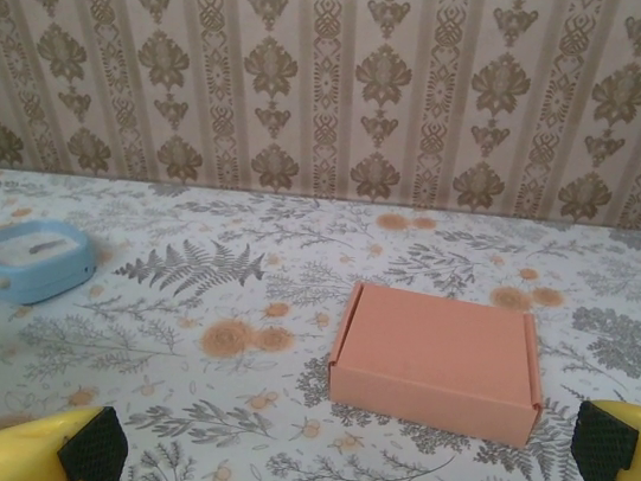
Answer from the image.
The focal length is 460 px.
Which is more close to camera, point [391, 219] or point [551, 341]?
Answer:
point [551, 341]
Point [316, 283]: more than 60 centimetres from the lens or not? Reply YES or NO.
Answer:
NO
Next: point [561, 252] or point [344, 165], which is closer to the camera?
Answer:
point [561, 252]
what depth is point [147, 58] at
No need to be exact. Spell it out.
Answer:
sixty-one centimetres
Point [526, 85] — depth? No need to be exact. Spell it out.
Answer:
fifty-four centimetres
